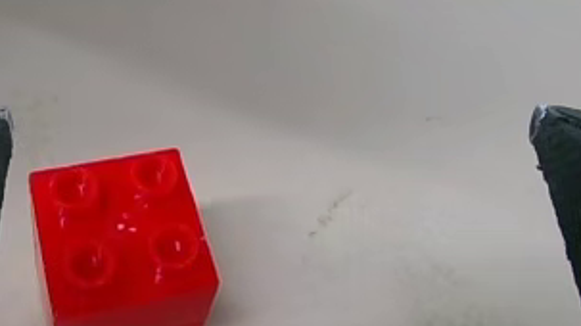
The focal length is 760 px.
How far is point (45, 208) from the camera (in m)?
0.138
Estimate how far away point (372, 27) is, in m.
0.226
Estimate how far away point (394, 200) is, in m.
0.187
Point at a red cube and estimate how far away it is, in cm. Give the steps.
Pixel: (131, 280)
Edge pixels: (45, 278), (209, 251)
Span in the image = √((209 - 45)² + (278 - 251)²) = 166 px
Physical span ≈ 3.0 cm
Depth = focal length · physical span / span in the image = 760 · 3.0 / 166 = 13.7 cm
